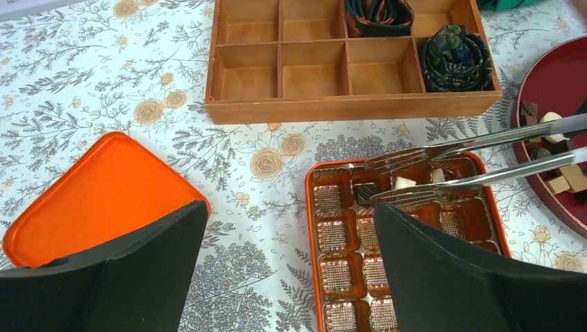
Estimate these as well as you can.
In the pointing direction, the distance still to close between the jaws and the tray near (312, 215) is 73 mm.
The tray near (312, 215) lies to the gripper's right.
